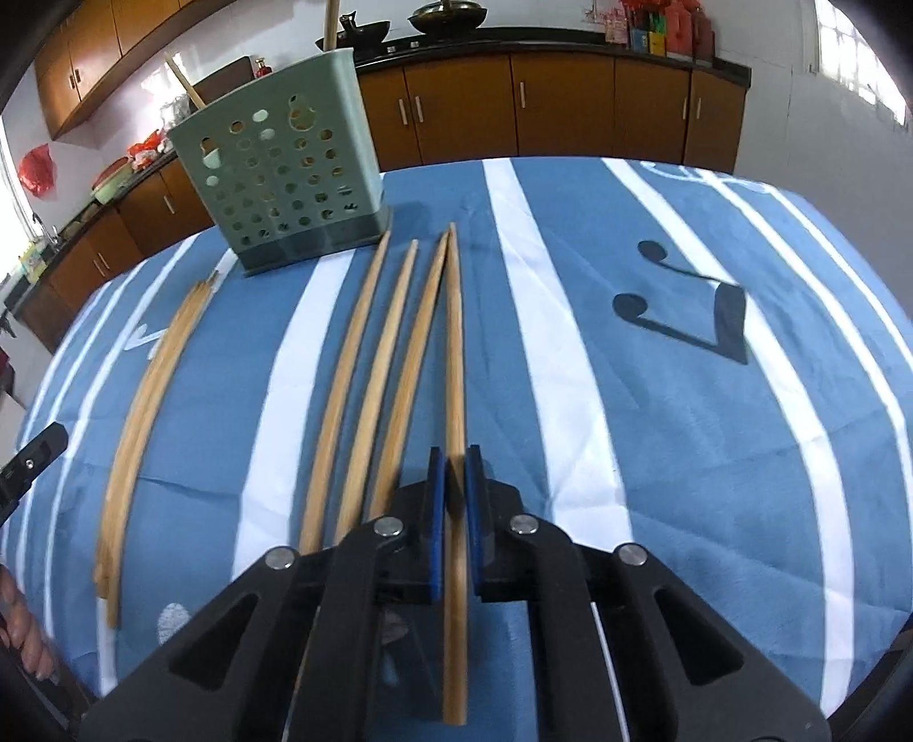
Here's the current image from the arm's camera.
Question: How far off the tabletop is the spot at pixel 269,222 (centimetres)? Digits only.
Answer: 3.9

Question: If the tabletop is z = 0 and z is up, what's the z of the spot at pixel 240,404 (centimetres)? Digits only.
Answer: 0.0

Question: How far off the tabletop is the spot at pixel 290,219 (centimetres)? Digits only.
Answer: 3.6

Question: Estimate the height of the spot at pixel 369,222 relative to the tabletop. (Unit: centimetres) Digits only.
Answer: 1.6

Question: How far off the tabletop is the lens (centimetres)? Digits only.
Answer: 12.6

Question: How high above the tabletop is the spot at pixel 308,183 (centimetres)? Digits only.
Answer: 5.9

